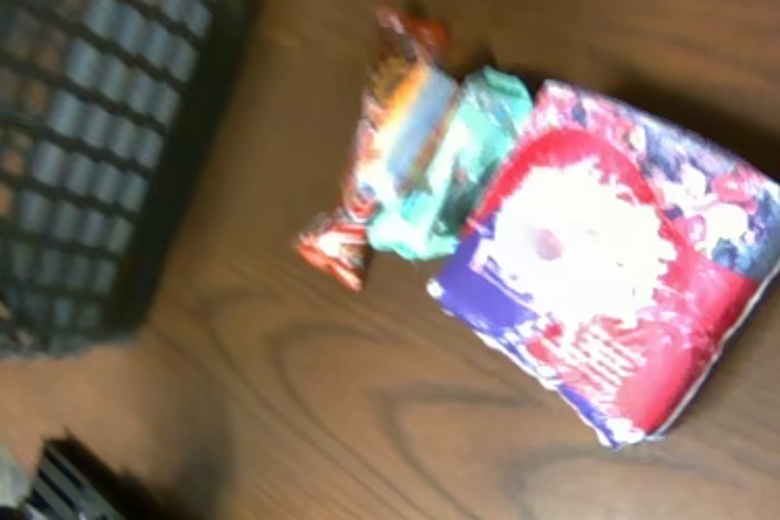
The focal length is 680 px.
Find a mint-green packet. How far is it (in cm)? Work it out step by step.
Pixel: (417, 227)
Edges: (400, 255), (516, 79)
Span in the image = sqrt((516 - 400)^2 + (255 - 79)^2) = 211 px
Real span: about 11.3 cm
Distance = focal length * real span / span in the image = 680 * 11.3 / 211 = 36.4 cm
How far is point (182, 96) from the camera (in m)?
0.53
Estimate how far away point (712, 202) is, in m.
0.26
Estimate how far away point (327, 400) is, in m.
0.45
